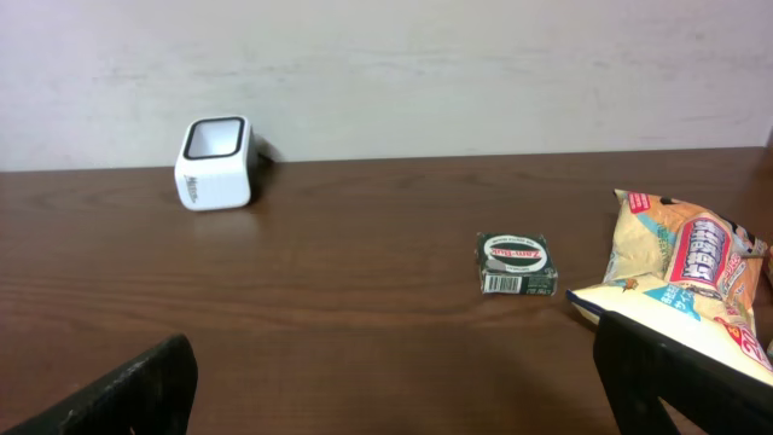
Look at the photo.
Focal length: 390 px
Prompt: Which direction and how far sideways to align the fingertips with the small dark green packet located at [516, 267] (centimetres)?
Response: 11.5 right

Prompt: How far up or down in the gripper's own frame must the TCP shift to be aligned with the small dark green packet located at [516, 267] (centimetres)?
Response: 11.2 down

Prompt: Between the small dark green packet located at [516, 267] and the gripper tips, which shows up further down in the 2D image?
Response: the gripper tips

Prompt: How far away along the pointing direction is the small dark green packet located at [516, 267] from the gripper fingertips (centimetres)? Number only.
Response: 22.1

